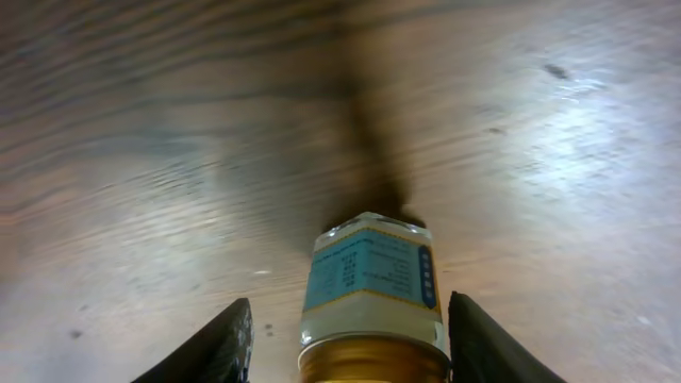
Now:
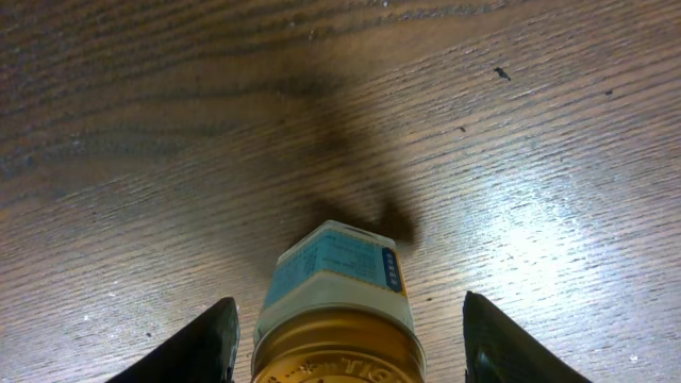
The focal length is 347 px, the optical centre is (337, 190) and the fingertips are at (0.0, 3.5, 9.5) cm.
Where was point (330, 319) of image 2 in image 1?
[366, 349]
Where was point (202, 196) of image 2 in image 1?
[225, 188]
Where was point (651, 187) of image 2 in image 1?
out of view
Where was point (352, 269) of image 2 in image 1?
[389, 283]
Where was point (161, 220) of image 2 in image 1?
[190, 207]
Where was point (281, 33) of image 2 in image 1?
[286, 32]
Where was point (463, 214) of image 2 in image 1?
[492, 206]
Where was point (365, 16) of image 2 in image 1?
[382, 10]
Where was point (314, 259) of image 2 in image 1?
[353, 267]
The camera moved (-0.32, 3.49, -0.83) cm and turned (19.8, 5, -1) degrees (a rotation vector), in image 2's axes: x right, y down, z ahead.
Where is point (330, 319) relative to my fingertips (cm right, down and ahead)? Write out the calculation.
Same point in image 1: (366, 349)
Lens distortion: small
Corrected for the turn = (366, 349) rotated by (-19.8, -5, 1) degrees = (334, 529)
Shift in y = 529 - 319 = 210 px
Pixels from centre = 529 - 190 = 339 px
Depth = (focal length · move down - pixels from centre · move ahead) / shift = (347 · 3.49 - 339 · (-0.83)) / 210 = (1211.03 - (-281.37)) / 210 = 1492.4 / 210 = 7.1 cm
Right of the camera = (x - centre x) · depth / focal length = (330 - 337) · 7.1 / 347 = -0.1 cm
Down from the camera = (y - centre y) · depth / focal length = (319 - 190) · 7.1 / 347 = 2.6 cm
From the fingertips = (right, down, depth) - fingertips = (-0.1, 2.6, 7.1) - (0.0, 3.5, 9.5) = (-0.1, -0.9, -2.4) cm
Is that point where the fingertips would close? maybe
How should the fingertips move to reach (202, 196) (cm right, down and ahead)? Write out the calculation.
Same point in image 1: (225, 188)
Lens distortion: small
Corrected for the turn = (225, 188) rotated by (-19.8, -5, 1) degrees = (181, 312)
Shift in y = 312 - 196 = 116 px
Pixels from centre = 312 - 190 = 122 px
Depth = (focal length · move down - pixels from centre · move ahead) / shift = (347 · 3.49 - 122 · (-0.83)) / 116 = (1211.03 - (-101.26)) / 116 = 1312.29 / 116 = 11.3 cm
Right of the camera = (x - centre x) · depth / focal length = (202 - 337) · 11.3 / 347 = -4.4 cm
Down from the camera = (y - centre y) · depth / focal length = (196 - 190) · 11.3 / 347 = 0.2 cm
From the fingertips = (right, down, depth) - fingertips = (-4.4, 0.2, 11.3) - (0.0, 3.5, 9.5) = (-4.4, -3.3, 1.8) cm
Is that point where the fingertips would close? no
